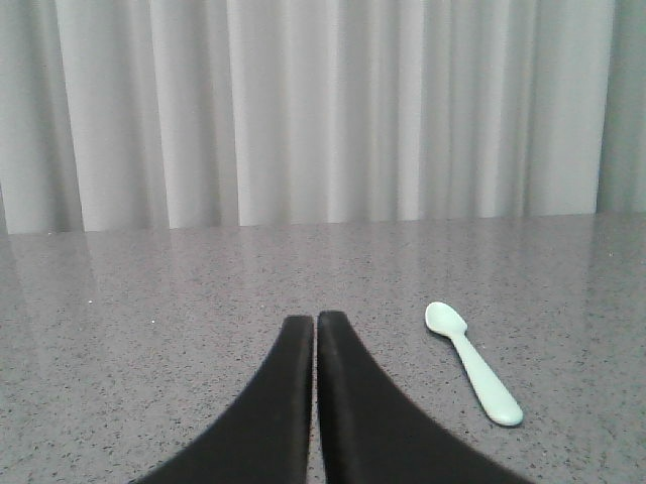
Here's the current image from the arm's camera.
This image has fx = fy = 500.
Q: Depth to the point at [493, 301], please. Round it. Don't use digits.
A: Forty-eight centimetres.
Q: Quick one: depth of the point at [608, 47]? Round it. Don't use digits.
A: Seventy-three centimetres.
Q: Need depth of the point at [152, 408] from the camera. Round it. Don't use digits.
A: Thirty-four centimetres.
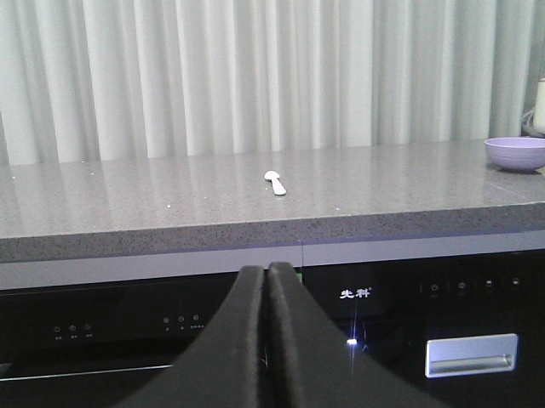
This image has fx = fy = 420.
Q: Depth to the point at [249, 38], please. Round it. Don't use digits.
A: One hundred twenty-two centimetres.
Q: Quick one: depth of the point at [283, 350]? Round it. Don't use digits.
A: Nine centimetres.
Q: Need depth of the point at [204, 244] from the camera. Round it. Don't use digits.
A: Sixty-six centimetres.
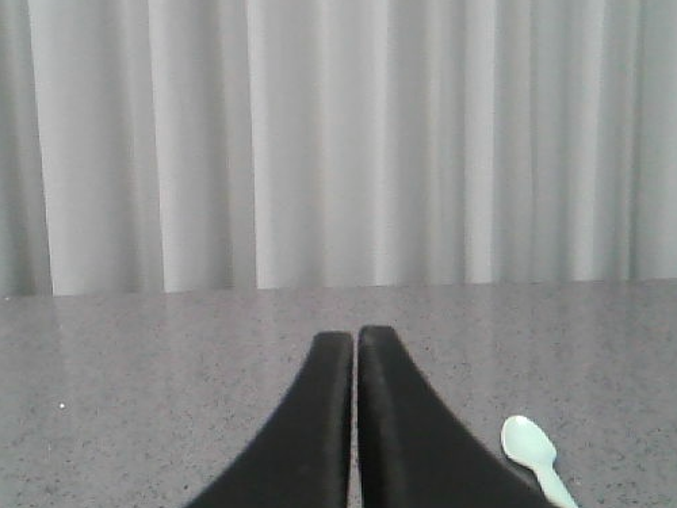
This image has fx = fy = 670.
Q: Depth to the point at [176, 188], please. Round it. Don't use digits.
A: Eighty-one centimetres.
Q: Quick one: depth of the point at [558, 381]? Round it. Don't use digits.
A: Fifty-five centimetres.
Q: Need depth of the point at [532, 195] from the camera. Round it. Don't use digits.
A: Eighty-three centimetres.
